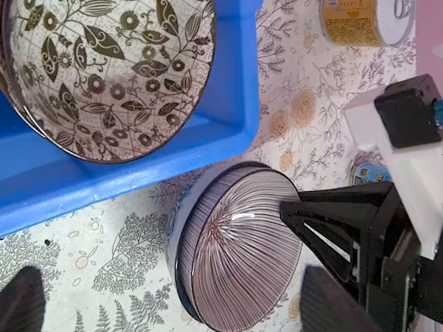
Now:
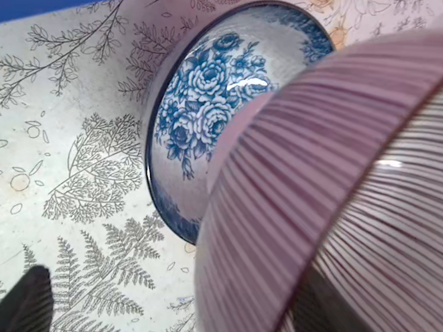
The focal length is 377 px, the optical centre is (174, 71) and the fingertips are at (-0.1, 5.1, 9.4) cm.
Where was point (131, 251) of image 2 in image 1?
[145, 318]
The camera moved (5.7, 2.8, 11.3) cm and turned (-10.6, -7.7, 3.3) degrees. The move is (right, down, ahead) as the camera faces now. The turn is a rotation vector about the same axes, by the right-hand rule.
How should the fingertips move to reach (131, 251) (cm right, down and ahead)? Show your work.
Same point in image 1: (145, 318)
Lens distortion: small
Without the rotation = (145, 318) rotated by (10.6, 7.7, -3.3) degrees = (207, 228)
Disparity in x = 207 - 131 = 76 px
Pixels from centre = 207 - 174 = 33 px
Depth = (focal length × move right - pixels from centre × move ahead) / disparity = (377 × 5.7 - 33 × 11.3) / 76 = (2148.9 - 372.9) / 76 = 1776 / 76 = 23.4 cm
Right of the camera ≈ -2.6 cm
Down from the camera ≈ 10.4 cm
Offset = (right, down, depth) - fingertips = (-2.6, 10.4, 23.4) - (-0.1, 5.1, 9.4) = (-2.5, 5.3, 14.0) cm
Between the fingers? no
